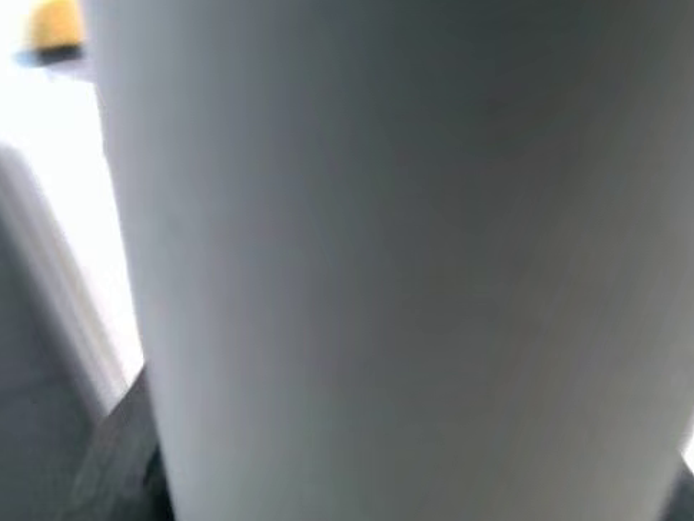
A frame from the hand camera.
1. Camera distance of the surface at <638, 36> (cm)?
Approximately 3.8 cm.
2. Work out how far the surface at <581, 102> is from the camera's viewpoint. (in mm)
39 mm from the camera.
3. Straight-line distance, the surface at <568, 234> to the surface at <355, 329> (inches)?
About 0.7 in apart.
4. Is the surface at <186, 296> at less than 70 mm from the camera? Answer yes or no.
Yes.
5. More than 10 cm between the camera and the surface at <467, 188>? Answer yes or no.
No.
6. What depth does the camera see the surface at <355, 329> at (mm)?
About 46 mm from the camera.
